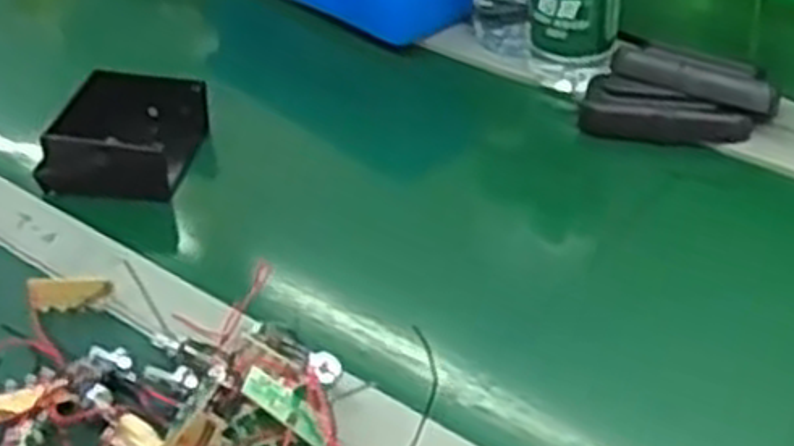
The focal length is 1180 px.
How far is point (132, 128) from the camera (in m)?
0.745
